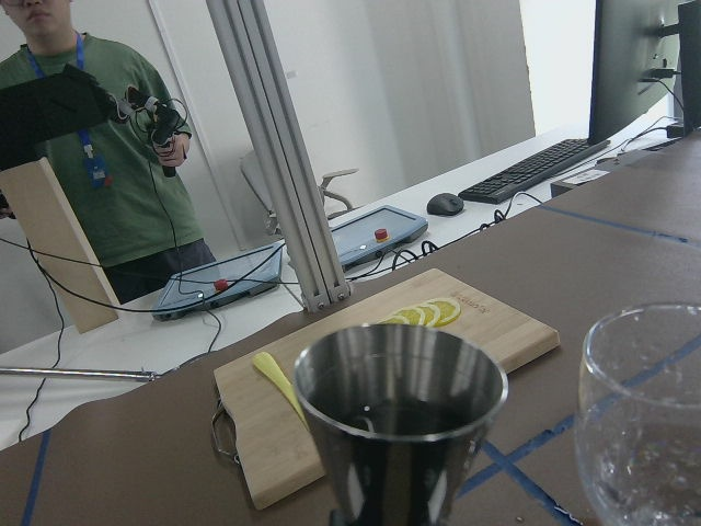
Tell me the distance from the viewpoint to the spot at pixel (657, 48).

42.9 inches

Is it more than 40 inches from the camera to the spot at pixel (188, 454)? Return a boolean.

false

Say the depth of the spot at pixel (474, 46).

97.4 inches

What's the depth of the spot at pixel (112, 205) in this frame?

55.8 inches

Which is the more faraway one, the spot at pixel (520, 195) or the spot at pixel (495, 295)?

the spot at pixel (520, 195)

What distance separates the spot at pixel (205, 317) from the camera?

43.0 inches

